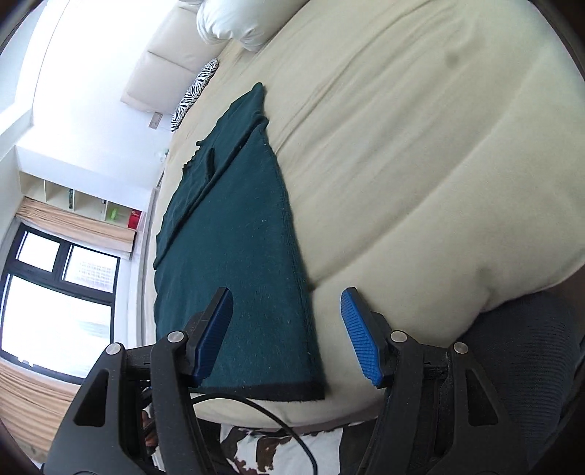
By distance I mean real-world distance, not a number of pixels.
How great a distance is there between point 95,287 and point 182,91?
244.0 cm

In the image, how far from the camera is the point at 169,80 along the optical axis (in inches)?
58.77

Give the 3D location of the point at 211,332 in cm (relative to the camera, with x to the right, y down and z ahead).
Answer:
(-3.2, 3.9, 8.5)

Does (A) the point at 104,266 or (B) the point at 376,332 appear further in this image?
(A) the point at 104,266

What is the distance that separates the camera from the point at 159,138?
2084 millimetres

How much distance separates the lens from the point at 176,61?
1346 millimetres

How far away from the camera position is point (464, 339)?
0.08 metres

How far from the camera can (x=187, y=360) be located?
0.223 feet

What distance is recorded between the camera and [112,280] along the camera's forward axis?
7.245ft

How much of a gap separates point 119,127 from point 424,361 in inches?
111.83

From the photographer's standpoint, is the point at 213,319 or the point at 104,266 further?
the point at 104,266

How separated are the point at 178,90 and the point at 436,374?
235.1 centimetres

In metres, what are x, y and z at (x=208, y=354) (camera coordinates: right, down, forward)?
(-0.031, 0.045, 0.077)

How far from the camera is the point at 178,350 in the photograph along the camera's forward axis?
0.07 m

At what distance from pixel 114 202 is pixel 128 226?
17.11 inches

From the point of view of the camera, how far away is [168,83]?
1.52m

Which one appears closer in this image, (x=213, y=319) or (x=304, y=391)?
(x=213, y=319)
